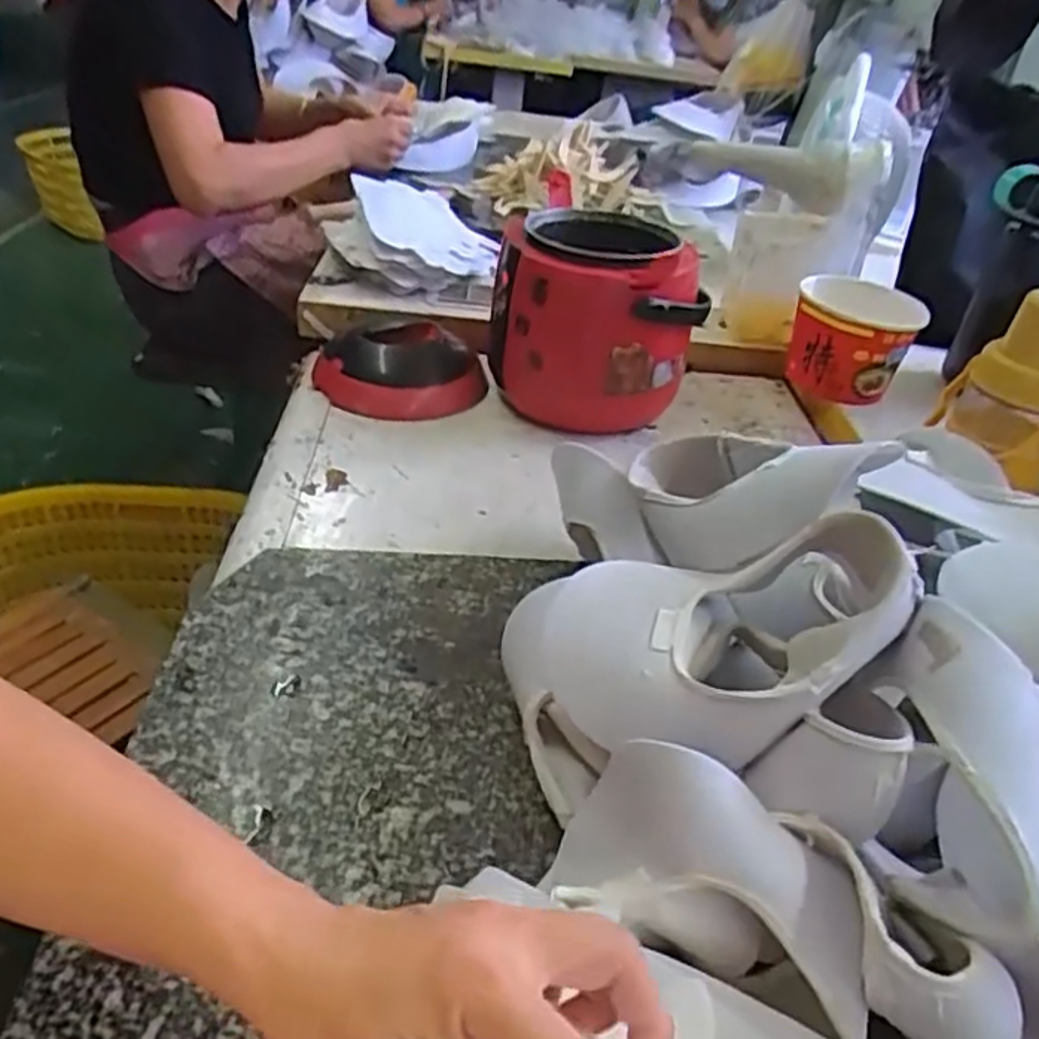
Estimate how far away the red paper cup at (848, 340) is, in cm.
84.9
